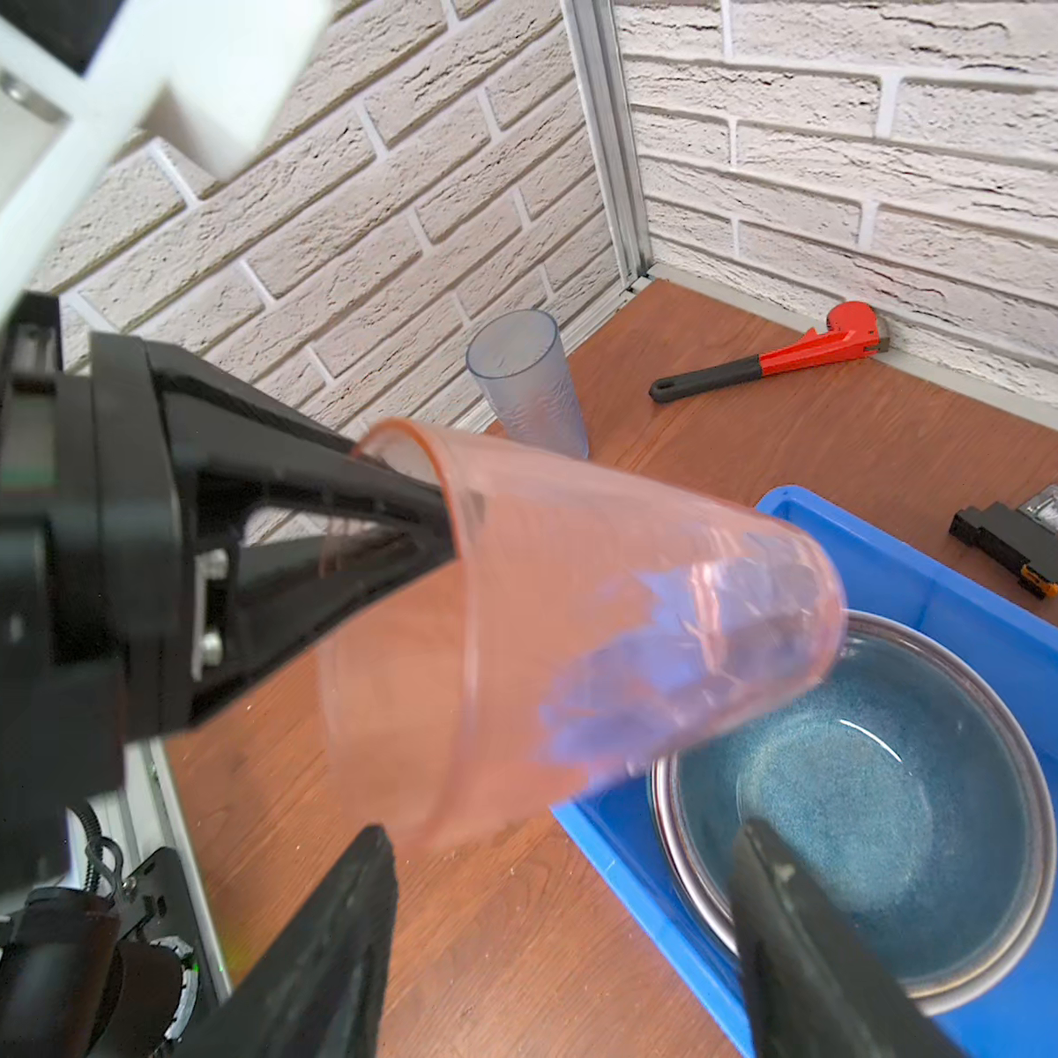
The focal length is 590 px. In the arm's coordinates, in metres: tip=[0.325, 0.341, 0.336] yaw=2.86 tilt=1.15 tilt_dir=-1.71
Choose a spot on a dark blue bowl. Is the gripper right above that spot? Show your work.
Dark blue bowl: pixel (875, 787)
Spot straight below the gripper: (704, 951)
Error right in the image ≈ 0.093 m
Error up in the image ≈ 0.061 m
Image right, in the arm's axes = (cos(yaw), sin(yaw)) = (cos(2.86), sin(2.86)) = (-0.961, 0.278)
Image up, in the arm's axes = (-sin(yaw), cos(yaw)) = (-0.278, -0.961)
Move = error right · image right + error up · image up = 0.093 · (-0.961, 0.278) + 0.061 · (-0.278, -0.961) = (-0.106, -0.033) m
Goal = tip + move = (0.325, 0.341) + (-0.106, -0.033) = (0.219, 0.308) m
Length of the move = √((-0.106)² + (-0.033)²) = 0.111 m
Lined up (within 0.02 m)? 0.111 ≥ 0.02, so no
